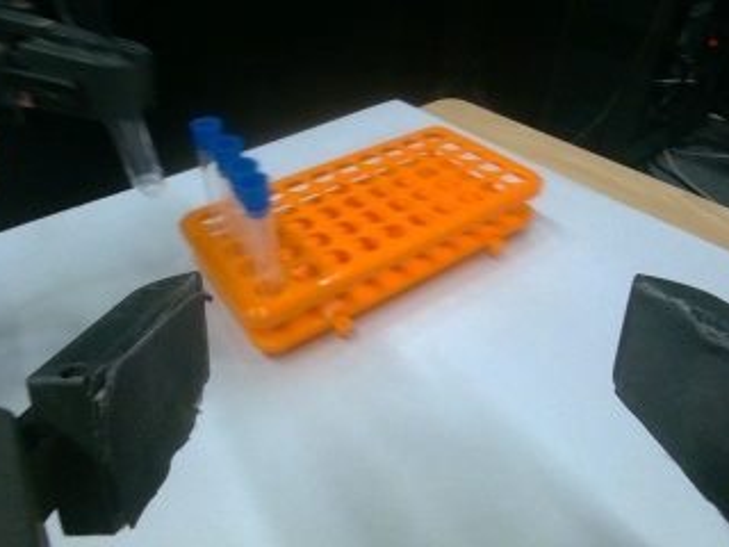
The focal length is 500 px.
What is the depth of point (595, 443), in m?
0.256
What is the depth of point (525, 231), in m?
0.396
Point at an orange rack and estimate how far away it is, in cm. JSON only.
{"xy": [388, 213], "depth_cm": 33.9}
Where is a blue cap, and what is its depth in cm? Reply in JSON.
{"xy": [206, 126], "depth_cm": 28.1}
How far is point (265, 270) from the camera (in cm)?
27.0
